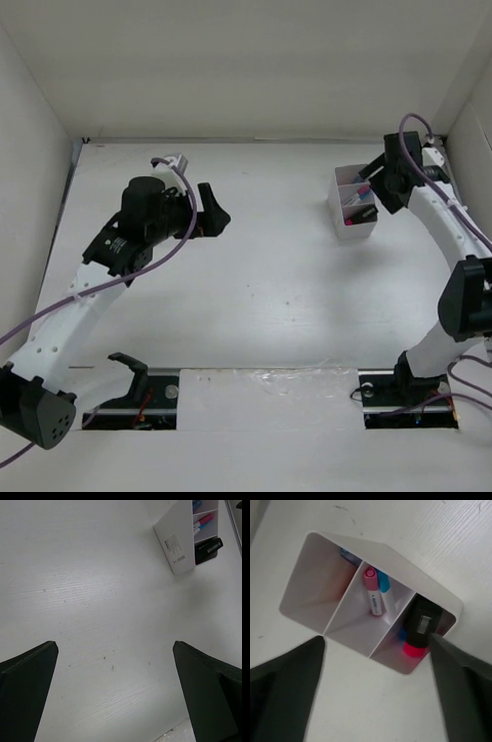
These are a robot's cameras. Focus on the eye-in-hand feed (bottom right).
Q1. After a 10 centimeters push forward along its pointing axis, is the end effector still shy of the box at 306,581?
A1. no

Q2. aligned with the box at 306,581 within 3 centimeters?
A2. no

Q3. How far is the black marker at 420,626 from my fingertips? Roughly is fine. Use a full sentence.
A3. Right now, the black marker at 420,626 is 9 centimeters from the gripper tips.

